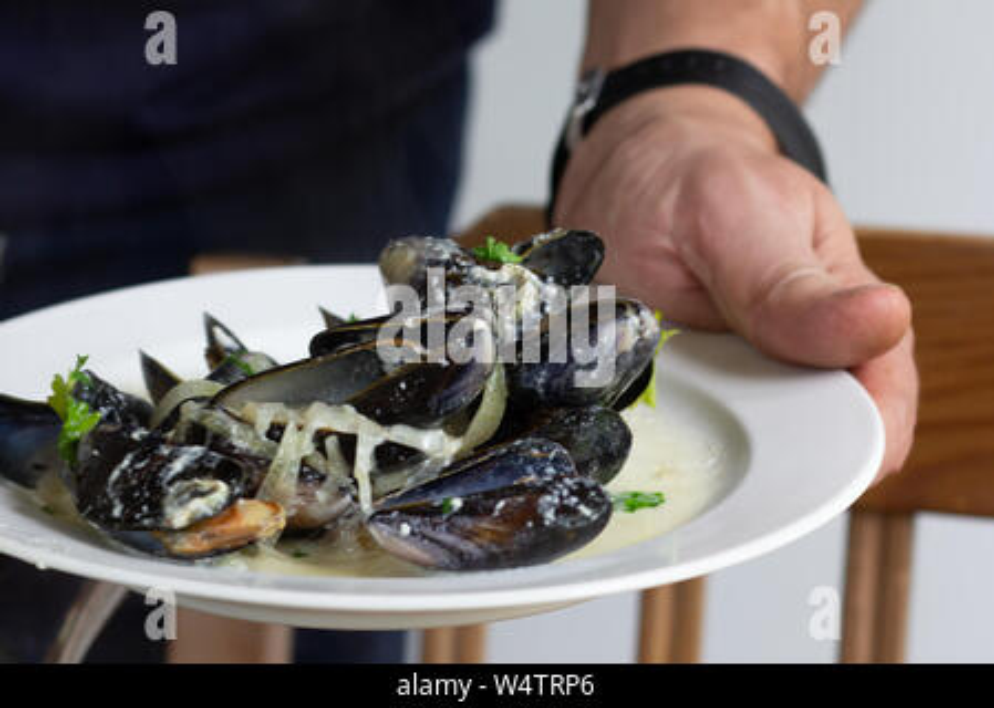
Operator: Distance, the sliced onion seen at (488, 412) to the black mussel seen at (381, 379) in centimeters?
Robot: 2.6
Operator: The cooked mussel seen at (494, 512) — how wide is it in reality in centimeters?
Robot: 2.5
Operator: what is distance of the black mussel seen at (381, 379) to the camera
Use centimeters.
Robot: 45.4
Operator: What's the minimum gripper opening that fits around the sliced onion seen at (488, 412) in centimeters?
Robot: 0.6
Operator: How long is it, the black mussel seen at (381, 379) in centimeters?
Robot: 6.2
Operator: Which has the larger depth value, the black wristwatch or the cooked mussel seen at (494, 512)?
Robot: black wristwatch
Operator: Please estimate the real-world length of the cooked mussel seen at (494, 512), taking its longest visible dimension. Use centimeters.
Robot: 5.0
